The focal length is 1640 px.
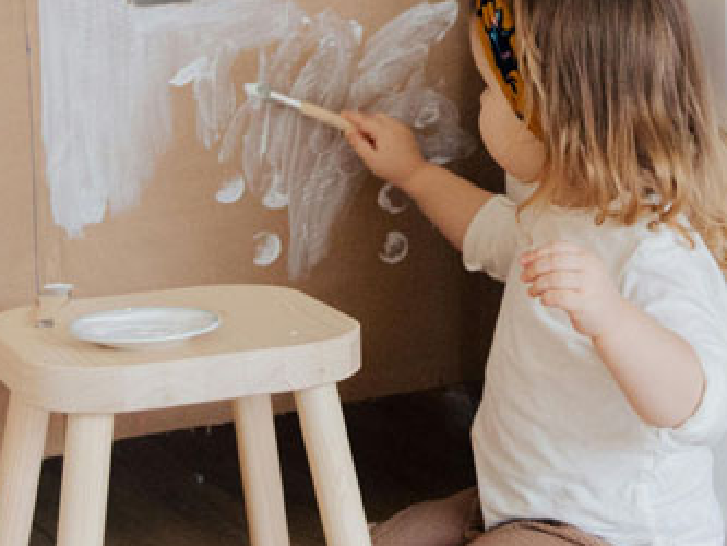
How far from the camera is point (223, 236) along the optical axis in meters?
1.32

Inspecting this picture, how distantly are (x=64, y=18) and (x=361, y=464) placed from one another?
0.56 metres

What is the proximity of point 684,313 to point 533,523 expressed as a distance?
19 centimetres

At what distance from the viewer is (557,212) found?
1.17m

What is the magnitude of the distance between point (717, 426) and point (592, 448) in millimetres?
102

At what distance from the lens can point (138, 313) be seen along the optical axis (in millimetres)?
1117

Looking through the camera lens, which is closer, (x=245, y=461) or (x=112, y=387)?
(x=112, y=387)

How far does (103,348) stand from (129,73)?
0.97ft

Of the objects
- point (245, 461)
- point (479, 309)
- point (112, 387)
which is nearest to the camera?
point (112, 387)

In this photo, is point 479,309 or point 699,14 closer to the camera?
point 699,14

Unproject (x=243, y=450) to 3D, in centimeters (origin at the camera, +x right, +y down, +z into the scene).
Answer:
(-9, 13, 121)

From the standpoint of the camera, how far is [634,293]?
1094 mm

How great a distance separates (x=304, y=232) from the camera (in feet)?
4.43

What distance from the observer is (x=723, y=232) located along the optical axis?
1145mm

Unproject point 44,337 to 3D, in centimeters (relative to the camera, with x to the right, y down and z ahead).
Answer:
(-21, 4, 107)

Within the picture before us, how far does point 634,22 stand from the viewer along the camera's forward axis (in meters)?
1.11

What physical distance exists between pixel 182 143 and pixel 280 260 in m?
0.13

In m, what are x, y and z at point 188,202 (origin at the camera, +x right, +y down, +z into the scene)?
(-0.14, -0.06, 1.30)

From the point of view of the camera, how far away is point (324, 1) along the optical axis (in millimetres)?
1323

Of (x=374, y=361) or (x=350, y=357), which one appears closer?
(x=350, y=357)

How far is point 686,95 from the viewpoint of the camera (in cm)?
112

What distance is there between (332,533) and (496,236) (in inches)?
13.5

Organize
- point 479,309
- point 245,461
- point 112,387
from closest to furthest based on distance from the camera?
point 112,387 < point 245,461 < point 479,309
